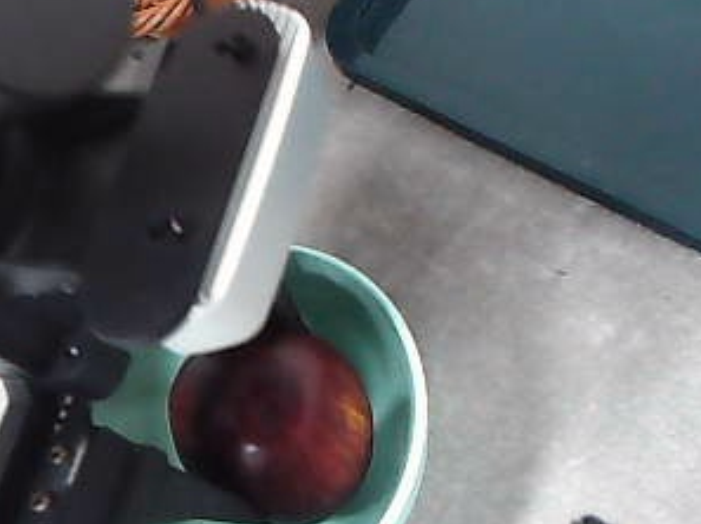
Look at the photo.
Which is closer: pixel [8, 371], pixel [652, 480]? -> Pixel [8, 371] is the nearer one.
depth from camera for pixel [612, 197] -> About 37.1 centimetres from the camera.
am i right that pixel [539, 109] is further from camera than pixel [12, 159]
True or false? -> True.
